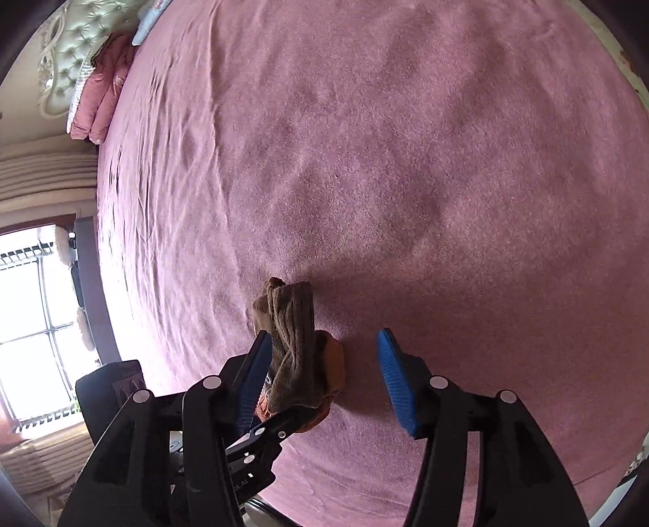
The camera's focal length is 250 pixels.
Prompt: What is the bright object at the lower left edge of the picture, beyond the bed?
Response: It is a window with daylight coming through it.

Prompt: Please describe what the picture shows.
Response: The picture shows a black gripper with blue-tipped fingers above a bed with a pink cover, with a bundled brown and orange fabric item resting near the fingers and a window in the background.

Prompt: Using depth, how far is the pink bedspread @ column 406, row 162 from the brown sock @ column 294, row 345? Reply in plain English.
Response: The distance from the pink bedspread @ column 406, row 162 to the brown sock @ column 294, row 345 is 12.1 cm.

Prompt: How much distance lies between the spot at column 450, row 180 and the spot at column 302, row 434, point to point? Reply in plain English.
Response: Measured point to point, the spot at column 450, row 180 and the spot at column 302, row 434 are 25.4 cm apart.

